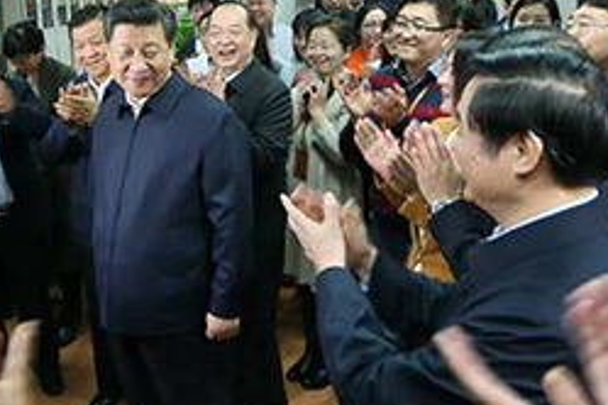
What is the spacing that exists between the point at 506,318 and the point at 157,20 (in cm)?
119

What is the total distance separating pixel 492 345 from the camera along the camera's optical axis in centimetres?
103

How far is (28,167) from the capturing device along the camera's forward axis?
2.48 m

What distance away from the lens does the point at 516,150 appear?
113cm

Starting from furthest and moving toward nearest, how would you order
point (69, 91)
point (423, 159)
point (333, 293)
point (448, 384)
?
point (69, 91) → point (423, 159) → point (333, 293) → point (448, 384)

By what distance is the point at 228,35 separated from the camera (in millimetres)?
2379

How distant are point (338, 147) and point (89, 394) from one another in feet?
4.71

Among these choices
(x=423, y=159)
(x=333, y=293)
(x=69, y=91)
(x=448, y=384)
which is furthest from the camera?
(x=69, y=91)

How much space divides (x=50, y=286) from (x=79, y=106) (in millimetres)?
1135

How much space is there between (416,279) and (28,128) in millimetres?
1627

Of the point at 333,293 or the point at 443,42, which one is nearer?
the point at 333,293

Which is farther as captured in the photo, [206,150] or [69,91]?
[69,91]

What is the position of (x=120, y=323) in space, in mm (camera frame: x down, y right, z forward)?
(324, -502, 1717)

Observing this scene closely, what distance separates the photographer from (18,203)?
2.48 m

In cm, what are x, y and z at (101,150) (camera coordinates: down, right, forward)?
(-15, -59, 178)

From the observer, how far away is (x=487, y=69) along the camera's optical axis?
1.19m

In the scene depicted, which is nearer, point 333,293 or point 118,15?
point 333,293

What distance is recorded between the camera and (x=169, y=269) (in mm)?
1697

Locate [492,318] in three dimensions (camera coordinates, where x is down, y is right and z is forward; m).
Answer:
(0.16, 0.26, 1.05)

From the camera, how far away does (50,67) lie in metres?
2.91

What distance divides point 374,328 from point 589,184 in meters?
0.42

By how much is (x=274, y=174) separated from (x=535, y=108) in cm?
133

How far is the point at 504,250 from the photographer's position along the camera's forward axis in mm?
1112
